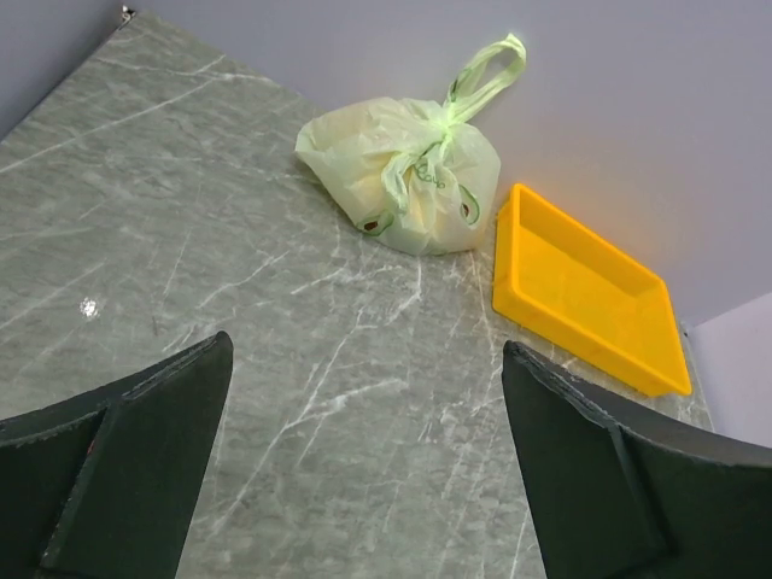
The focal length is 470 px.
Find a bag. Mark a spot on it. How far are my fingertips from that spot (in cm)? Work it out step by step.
Where the fingertips would meet: pixel (365, 348), depth ≈ 14.9 cm
Bag: pixel (411, 171), depth ≈ 59.3 cm
Forward = object depth − fingertip depth = 59.3 − 14.9 = 44.4 cm
Right of the fingertips ≈ 4.1 cm
Down from the fingertips ≈ -16.9 cm
Total distance = √(forward² + right² + down²) = √(44.4² + 4.1² + (-16.9)²) = 47.7 cm
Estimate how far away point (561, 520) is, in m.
0.099
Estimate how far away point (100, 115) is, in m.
0.516
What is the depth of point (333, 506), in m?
0.435
